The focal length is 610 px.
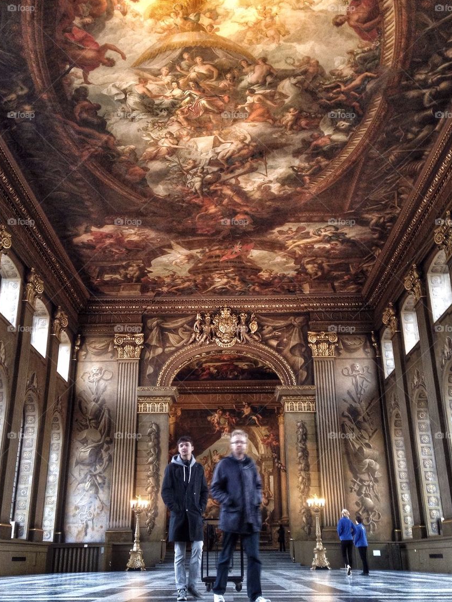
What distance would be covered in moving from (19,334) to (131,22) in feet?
28.6

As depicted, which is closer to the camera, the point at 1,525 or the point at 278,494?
the point at 1,525

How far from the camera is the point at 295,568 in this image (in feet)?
60.9

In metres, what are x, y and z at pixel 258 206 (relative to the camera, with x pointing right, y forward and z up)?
(0.95, 17.74, 2.73)

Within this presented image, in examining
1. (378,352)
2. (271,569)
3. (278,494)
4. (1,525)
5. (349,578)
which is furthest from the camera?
(278,494)

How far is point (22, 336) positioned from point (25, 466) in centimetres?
397

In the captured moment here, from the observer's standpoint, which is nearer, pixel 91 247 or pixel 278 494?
pixel 91 247

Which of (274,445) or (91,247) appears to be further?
(274,445)

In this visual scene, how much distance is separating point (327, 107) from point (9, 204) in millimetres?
8324

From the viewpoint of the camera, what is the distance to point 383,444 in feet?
68.3

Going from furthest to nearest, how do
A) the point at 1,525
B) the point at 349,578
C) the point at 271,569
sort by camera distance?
the point at 271,569 > the point at 1,525 > the point at 349,578

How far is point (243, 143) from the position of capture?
15.4m

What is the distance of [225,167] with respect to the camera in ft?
52.9

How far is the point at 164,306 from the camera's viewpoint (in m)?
22.6

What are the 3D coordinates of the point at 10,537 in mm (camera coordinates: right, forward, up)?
(-5435, 15476, -5981)

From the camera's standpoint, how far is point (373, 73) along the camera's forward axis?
13.4 meters

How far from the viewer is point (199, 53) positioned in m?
13.0

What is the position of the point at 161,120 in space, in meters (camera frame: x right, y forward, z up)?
(-1.56, 14.63, 4.32)

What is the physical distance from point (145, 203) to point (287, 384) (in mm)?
8411

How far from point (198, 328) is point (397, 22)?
13.0m

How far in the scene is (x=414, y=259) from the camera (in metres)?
17.8

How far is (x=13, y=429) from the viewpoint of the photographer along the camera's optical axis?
1568 cm

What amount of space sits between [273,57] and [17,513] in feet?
45.0
